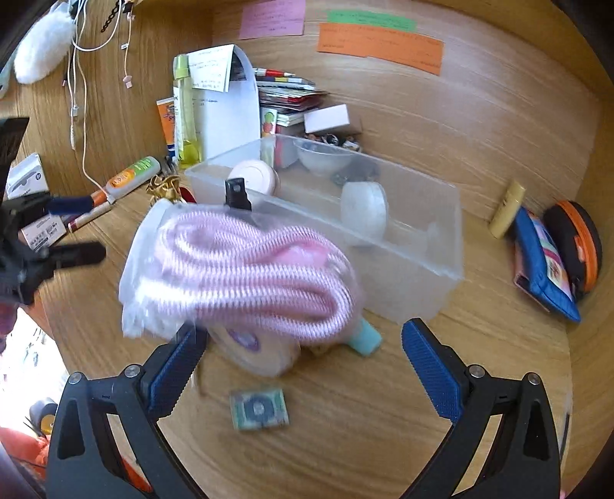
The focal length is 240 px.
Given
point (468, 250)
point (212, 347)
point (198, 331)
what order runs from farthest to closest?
1. point (468, 250)
2. point (212, 347)
3. point (198, 331)

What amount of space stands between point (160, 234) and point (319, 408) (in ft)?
0.468

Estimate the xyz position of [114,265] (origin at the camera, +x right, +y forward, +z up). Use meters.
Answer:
(-0.215, 0.206, -0.011)

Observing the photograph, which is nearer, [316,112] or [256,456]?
[256,456]

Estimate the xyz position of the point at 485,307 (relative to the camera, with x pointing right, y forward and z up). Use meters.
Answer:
(0.200, 0.199, -0.057)

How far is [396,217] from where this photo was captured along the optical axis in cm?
29.0

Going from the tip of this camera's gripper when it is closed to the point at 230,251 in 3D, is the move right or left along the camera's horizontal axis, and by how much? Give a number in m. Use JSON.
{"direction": "left", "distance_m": 0.034}

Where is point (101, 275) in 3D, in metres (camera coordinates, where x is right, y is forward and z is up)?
(-0.226, 0.192, -0.022)

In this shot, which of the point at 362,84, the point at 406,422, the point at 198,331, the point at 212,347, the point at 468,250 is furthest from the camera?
the point at 362,84

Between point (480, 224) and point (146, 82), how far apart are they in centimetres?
65.7

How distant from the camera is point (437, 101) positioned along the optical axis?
269 mm

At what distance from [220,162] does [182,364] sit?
0.756ft

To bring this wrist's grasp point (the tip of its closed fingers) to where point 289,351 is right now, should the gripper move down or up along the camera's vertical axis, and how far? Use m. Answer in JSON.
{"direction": "down", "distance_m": 0.022}

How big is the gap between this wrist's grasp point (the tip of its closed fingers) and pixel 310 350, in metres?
0.050

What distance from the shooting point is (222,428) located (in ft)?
0.381

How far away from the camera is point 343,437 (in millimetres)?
118

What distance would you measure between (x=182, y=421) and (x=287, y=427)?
71 mm

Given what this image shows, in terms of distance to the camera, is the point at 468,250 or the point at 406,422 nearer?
the point at 406,422

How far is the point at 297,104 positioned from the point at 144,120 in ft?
0.980

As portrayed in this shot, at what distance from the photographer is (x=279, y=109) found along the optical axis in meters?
0.306

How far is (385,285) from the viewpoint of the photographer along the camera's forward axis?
163 mm

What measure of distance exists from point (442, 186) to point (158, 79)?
0.514 m

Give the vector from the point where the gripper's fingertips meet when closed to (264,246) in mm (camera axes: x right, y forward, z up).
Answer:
(-20, -15, 41)

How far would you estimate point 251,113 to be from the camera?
301 millimetres

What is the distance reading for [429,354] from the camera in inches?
3.03

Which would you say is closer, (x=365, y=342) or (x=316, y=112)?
(x=365, y=342)

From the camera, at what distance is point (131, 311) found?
0.262 feet
